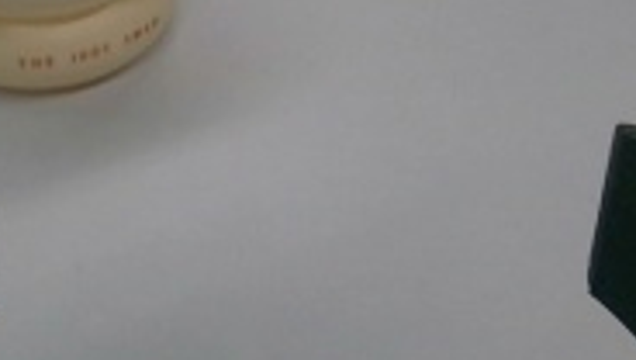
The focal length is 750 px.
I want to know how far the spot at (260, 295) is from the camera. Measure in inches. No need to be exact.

Approximately 9 in.

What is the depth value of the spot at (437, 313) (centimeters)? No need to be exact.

It's about 23 cm away.

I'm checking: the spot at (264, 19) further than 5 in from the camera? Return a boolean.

True

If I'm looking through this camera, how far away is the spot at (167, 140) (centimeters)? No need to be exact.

Its depth is about 26 cm.

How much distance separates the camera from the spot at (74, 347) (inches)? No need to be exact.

About 8 in from the camera.

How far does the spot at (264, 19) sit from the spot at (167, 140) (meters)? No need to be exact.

I get 0.08 m.

